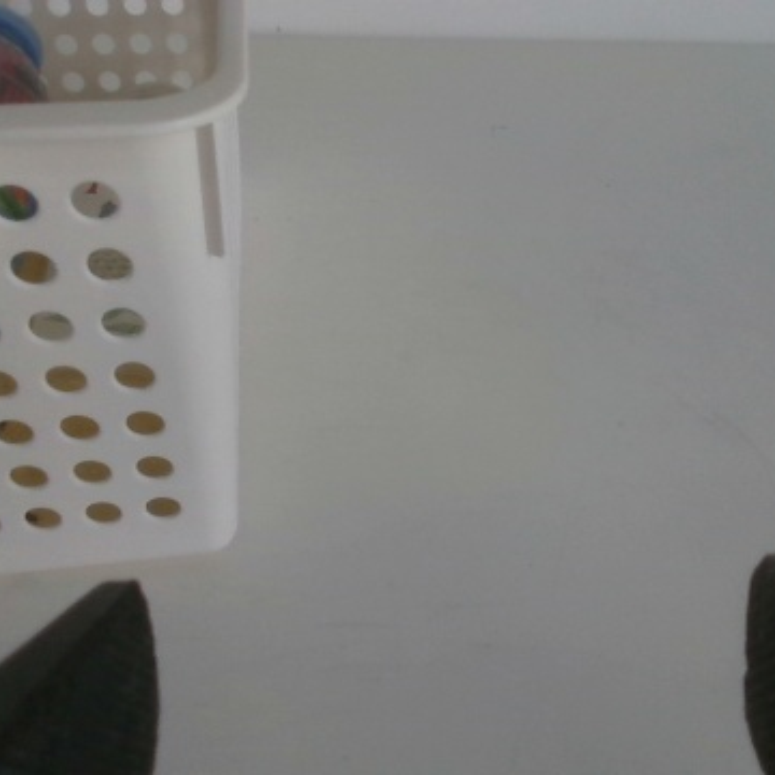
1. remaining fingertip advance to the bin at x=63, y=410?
roughly 122 millimetres
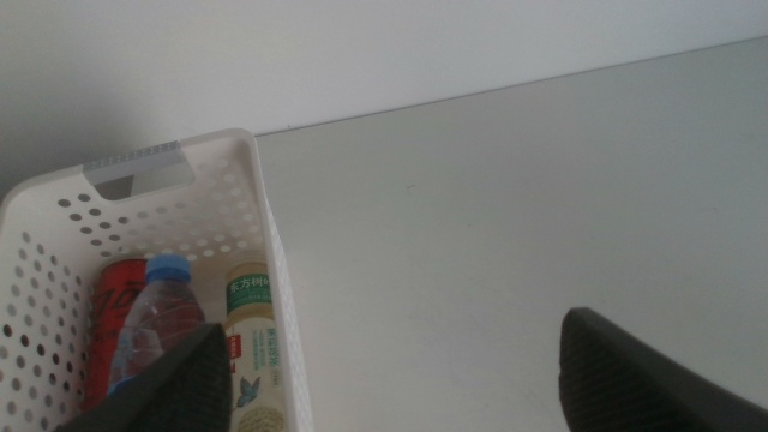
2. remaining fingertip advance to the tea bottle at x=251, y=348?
roughly 223 millimetres
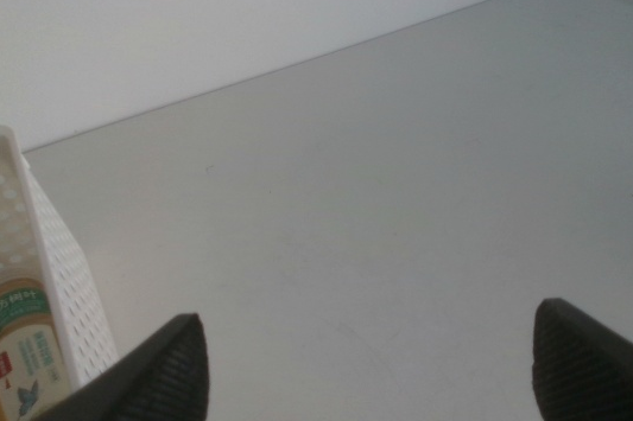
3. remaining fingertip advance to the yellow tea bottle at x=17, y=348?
roughly 209 millimetres
